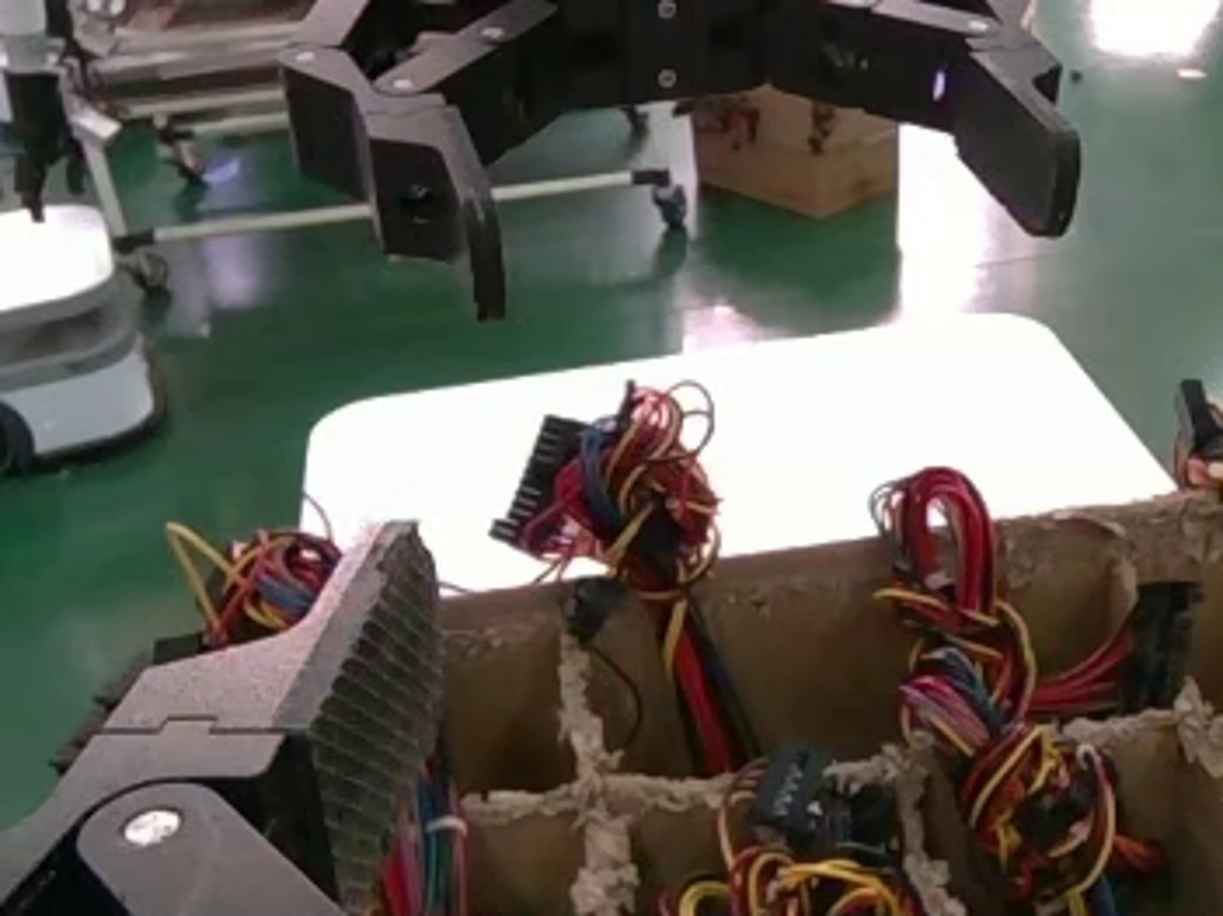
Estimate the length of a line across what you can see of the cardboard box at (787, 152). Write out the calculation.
Real size ≈ 41.8 cm
Edge pixels: (696, 131), (896, 178)
Size in the image = √((896 − 696)² + (178 − 131)²) = 205 px
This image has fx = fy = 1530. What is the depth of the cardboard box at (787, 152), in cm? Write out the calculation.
Depth = focal length × real size / size in the image = 1530 × 41.8 / 205 = 312.0 cm
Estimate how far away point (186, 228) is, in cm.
294.6
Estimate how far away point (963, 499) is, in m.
0.487
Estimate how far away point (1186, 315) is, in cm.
273.7
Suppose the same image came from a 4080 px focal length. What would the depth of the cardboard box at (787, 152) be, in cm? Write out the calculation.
Depth = focal length × real size / size in the image = 4080 × 41.8 / 205 = 831.9 cm
